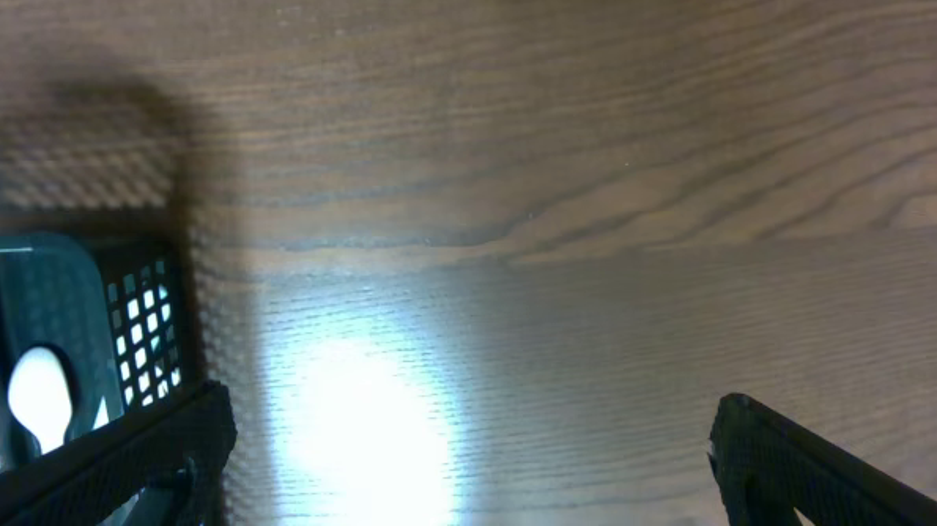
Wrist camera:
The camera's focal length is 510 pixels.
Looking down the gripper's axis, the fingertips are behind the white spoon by 0.15 m.
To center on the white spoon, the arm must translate left.
